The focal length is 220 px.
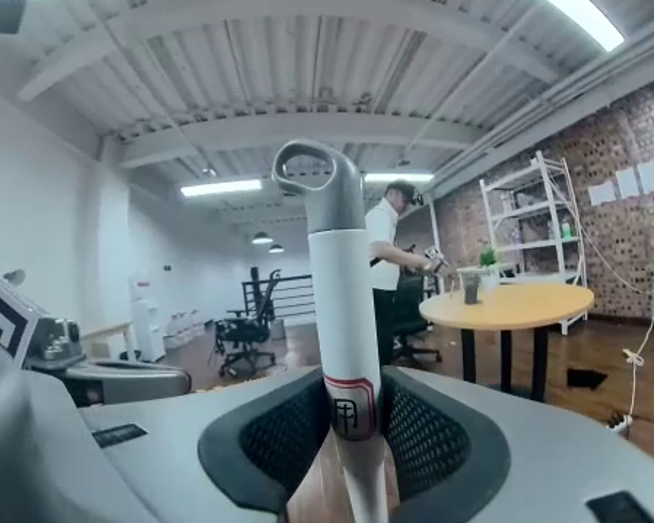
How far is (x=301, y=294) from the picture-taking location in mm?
5341

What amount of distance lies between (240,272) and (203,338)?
2071mm

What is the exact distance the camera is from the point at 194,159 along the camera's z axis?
3.677 m

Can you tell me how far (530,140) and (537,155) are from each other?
105.9 centimetres

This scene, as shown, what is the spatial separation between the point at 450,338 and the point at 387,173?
3.032m

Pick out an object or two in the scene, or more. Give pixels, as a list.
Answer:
- white upright handle [332,288]

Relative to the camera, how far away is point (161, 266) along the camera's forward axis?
13.506 feet

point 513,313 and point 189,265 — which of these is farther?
point 189,265

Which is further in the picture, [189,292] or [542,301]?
[189,292]

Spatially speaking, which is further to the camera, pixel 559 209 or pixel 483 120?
pixel 483 120

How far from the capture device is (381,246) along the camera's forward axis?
52.07 inches

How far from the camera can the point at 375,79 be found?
220.5cm

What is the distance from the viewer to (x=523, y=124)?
2230 millimetres

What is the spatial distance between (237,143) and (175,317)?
12.502 feet

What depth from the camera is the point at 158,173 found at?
3835mm

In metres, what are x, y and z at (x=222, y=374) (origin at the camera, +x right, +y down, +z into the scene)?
(-1.394, 1.479, 2.648)

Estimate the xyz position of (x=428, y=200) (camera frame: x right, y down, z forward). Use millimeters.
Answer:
(2831, -1711, 5632)

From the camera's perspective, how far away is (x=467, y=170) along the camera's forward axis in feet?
12.960
